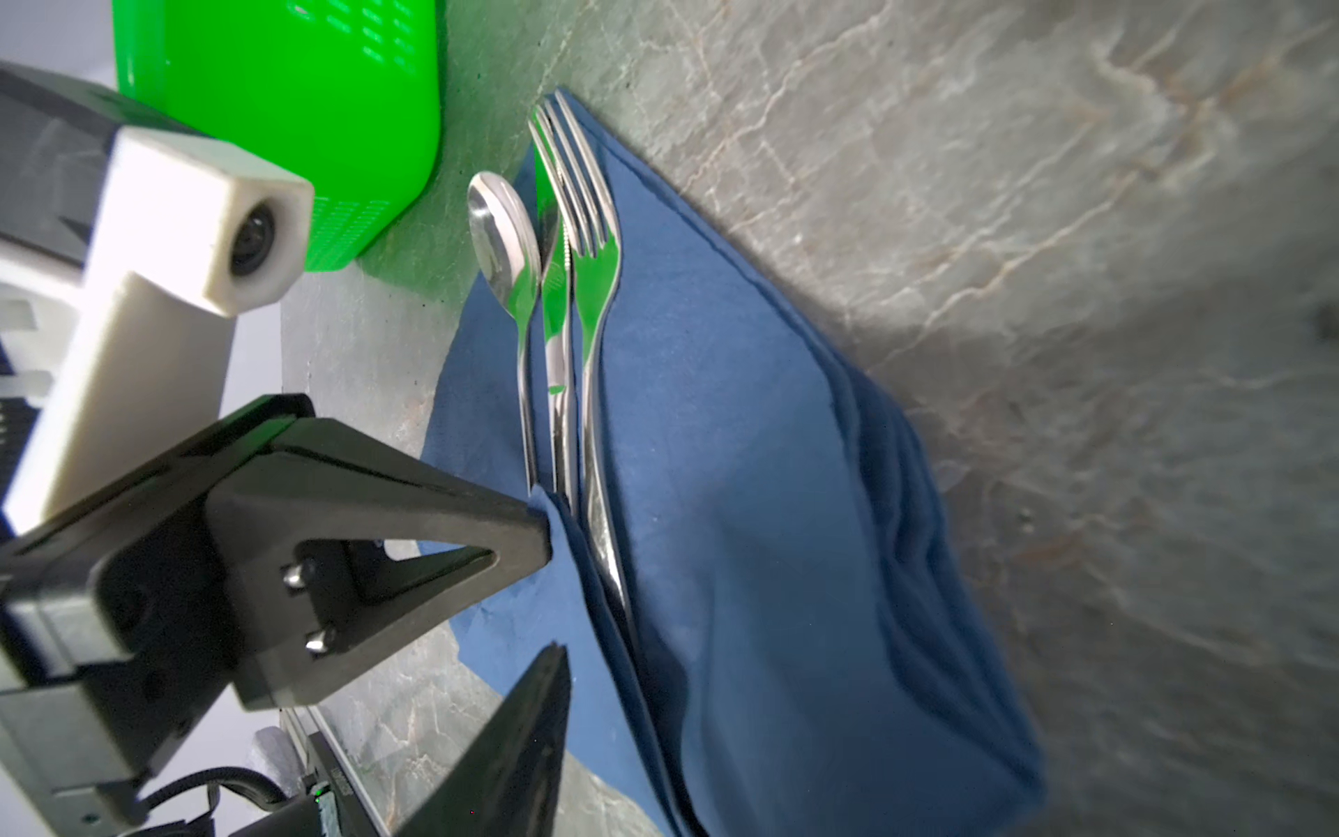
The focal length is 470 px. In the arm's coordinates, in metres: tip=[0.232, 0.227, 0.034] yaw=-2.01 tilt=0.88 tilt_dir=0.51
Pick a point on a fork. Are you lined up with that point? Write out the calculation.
Fork: pixel (588, 213)
Spot straight below the gripper: (710, 649)
Error right in the image: about -0.051 m
Error up in the image: about 0.103 m
Image right, in the arm's axes = (cos(yaw), sin(yaw)) = (cos(-2.01), sin(-2.01)) = (-0.425, -0.905)
Image up, in the arm's axes = (-sin(yaw), cos(yaw)) = (0.905, -0.425)
Move = error right * image right + error up * image up = -0.051 * (-0.425, -0.905) + 0.103 * (0.905, -0.425) = (0.115, 0.002) m
New position = tip + move = (0.232, 0.227) + (0.115, 0.002) = (0.347, 0.229) m
Length of the move = sqrt(0.115^2 + 0.002^2) = 0.115 m
Lined up (within 0.02 m)? 0.115 >= 0.02, so no
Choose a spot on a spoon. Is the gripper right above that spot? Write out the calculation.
Spoon: pixel (499, 222)
Spot straight below the gripper: (710, 649)
Error right in the image: about -0.085 m
Error up in the image: about 0.107 m
Image right, in the arm's axes = (cos(yaw), sin(yaw)) = (cos(-2.01), sin(-2.01)) = (-0.425, -0.905)
Image up, in the arm's axes = (-sin(yaw), cos(yaw)) = (0.905, -0.425)
Move = error right * image right + error up * image up = -0.085 * (-0.425, -0.905) + 0.107 * (0.905, -0.425) = (0.133, 0.031) m
New position = tip + move = (0.232, 0.227) + (0.133, 0.031) = (0.365, 0.258) m
Length of the move = sqrt(0.133^2 + 0.031^2) = 0.137 m
Lined up (within 0.02 m)? 0.137 >= 0.02, so no
